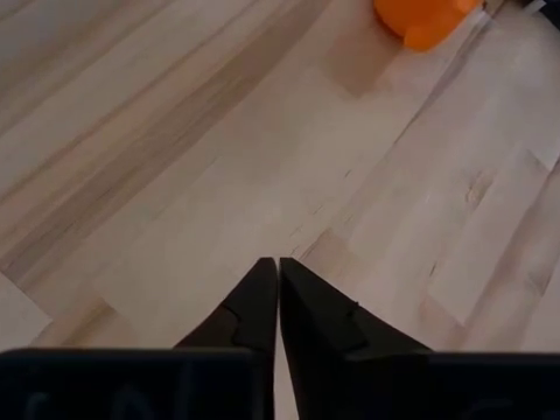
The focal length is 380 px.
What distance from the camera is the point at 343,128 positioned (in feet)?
1.020

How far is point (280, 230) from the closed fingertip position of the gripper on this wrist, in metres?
0.160

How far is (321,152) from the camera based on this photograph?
0.298 metres

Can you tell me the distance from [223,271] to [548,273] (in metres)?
0.295

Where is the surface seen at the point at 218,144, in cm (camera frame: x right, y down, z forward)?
(-4.4, -4.7, 26.8)

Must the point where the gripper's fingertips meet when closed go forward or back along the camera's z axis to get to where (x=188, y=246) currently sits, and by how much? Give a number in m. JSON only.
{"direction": "forward", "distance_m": 0.134}

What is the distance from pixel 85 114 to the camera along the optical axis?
23.8 centimetres

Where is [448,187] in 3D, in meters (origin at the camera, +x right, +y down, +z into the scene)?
(0.143, -0.019, 0.336)

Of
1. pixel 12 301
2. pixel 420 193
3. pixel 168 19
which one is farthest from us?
pixel 420 193

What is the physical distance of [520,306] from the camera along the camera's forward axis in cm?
33.4

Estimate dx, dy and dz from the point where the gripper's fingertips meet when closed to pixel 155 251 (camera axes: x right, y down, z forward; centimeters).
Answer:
(-7.9, 0.6, 12.6)

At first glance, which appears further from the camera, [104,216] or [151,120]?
[151,120]

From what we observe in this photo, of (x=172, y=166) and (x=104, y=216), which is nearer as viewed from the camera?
(x=104, y=216)

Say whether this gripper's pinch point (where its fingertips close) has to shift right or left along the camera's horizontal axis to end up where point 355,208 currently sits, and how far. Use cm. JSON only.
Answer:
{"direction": "right", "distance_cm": 5.7}

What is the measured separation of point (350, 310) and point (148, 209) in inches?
7.64

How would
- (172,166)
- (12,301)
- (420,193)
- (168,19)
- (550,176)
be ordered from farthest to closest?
(550,176) → (420,193) → (168,19) → (172,166) → (12,301)

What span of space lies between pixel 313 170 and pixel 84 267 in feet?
0.568

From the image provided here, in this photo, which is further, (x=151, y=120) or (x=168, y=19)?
(x=168, y=19)

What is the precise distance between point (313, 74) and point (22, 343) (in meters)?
0.278

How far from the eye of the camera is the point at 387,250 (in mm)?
299

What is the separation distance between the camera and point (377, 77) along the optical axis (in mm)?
337

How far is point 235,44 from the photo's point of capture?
0.293m

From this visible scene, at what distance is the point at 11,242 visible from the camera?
20.6cm

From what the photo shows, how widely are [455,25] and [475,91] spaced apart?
0.080m

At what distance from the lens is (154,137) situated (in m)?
0.252

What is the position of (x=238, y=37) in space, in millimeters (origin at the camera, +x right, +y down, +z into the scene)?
(-33, -135, 296)

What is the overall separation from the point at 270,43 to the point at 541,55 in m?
0.313
